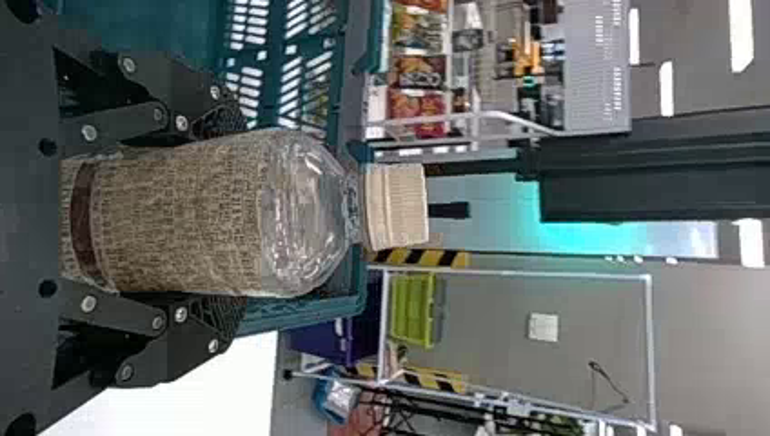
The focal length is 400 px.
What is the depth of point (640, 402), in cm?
170.8
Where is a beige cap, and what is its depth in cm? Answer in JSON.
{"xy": [385, 213], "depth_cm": 14.2}
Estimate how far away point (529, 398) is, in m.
1.795
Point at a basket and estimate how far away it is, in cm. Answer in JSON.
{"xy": [267, 42], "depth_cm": 49.3}
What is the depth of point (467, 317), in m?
2.058
